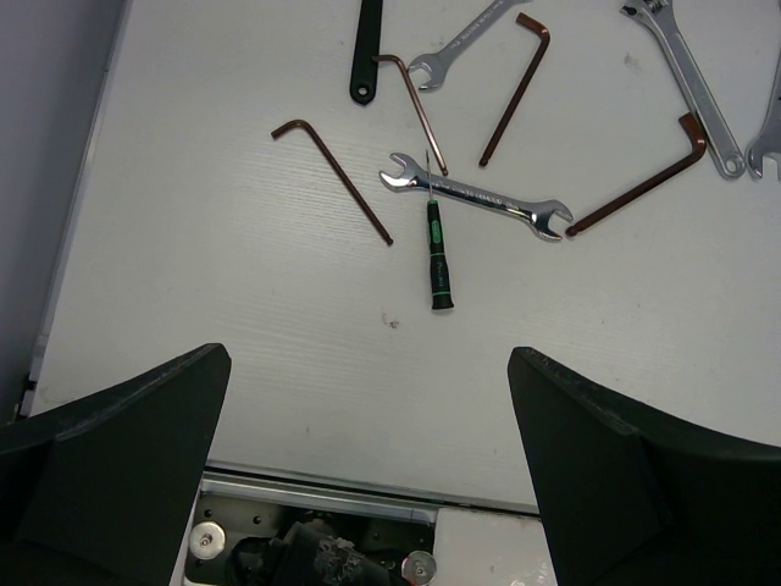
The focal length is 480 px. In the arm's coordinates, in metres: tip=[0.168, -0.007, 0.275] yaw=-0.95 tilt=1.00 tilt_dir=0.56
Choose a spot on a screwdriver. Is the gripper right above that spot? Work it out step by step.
Screwdriver: pixel (441, 275)
Going straight down, the gripper lands at: (348, 354)
Error right in the picture ≈ 0.078 m
Error up in the picture ≈ 0.068 m
Picture right, in the arm's axes = (cos(yaw), sin(yaw)) = (cos(-0.95), sin(-0.95)) = (0.582, -0.813)
Picture up, in the arm's axes = (-sin(yaw), cos(yaw)) = (0.813, 0.582)
Move = error right * picture right + error up * picture up = 0.078 * (0.582, -0.813) + 0.068 * (0.813, 0.582) = (0.101, -0.024) m
Target = tip + move = (0.168, -0.007) + (0.101, -0.024) = (0.269, -0.031) m
Length of the move = sqrt(0.101^2 + (-0.024)^2) = 0.104 m
Lined up (within 0.02 m)? 0.104 >= 0.02, so no
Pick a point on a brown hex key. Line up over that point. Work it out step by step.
Brown hex key: pixel (291, 125)
Going straight down, the gripper lands at: (348, 354)
Error right in the picture ≈ -0.056 m
Error up in the picture ≈ 0.204 m
Picture right, in the arm's axes = (cos(yaw), sin(yaw)) = (cos(-0.95), sin(-0.95)) = (0.582, -0.813)
Picture up, in the arm's axes = (-sin(yaw), cos(yaw)) = (0.813, 0.582)
Move = error right * picture right + error up * picture up = -0.056 * (0.582, -0.813) + 0.204 * (0.813, 0.582) = (0.133, 0.164) m
Target = tip + move = (0.168, -0.007) + (0.133, 0.164) = (0.301, 0.157) m
Length of the move = sqrt(0.133^2 + 0.164^2) = 0.211 m
Lined up to begin with (within 0.02 m)? 0.211 >= 0.02, so no
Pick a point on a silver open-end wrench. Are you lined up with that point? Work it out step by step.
Silver open-end wrench: pixel (435, 64)
Going straight down, the gripper lands at: (348, 354)
Error right in the picture ≈ 0.076 m
Error up in the picture ≈ 0.271 m
Picture right, in the arm's axes = (cos(yaw), sin(yaw)) = (cos(-0.95), sin(-0.95)) = (0.582, -0.813)
Picture up, in the arm's axes = (-sin(yaw), cos(yaw)) = (0.813, 0.582)
Move = error right * picture right + error up * picture up = 0.076 * (0.582, -0.813) + 0.271 * (0.813, 0.582) = (0.265, 0.096) m
Target = tip + move = (0.168, -0.007) + (0.265, 0.096) = (0.433, 0.089) m
Length of the move = sqrt(0.265^2 + 0.096^2) = 0.282 m
Lined up (within 0.02 m)? 0.282 >= 0.02, so no
